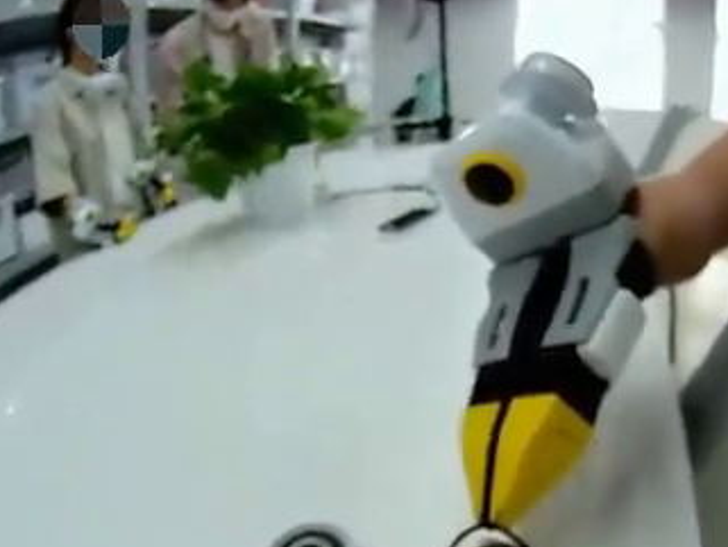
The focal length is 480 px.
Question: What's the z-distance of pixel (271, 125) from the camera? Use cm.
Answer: 77.3

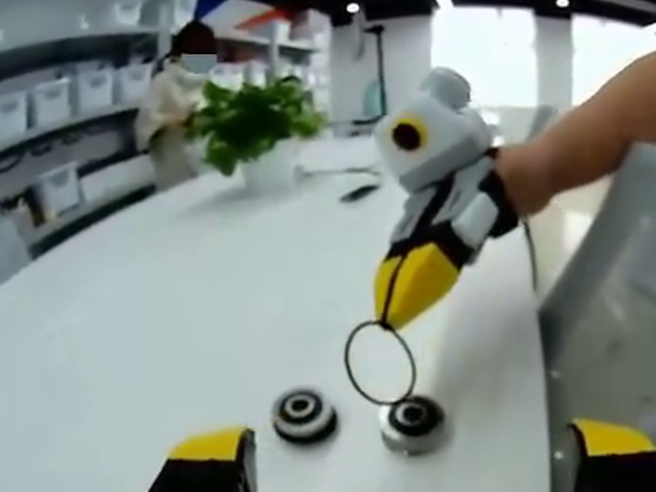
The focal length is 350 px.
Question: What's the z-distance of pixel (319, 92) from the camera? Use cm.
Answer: 434.1

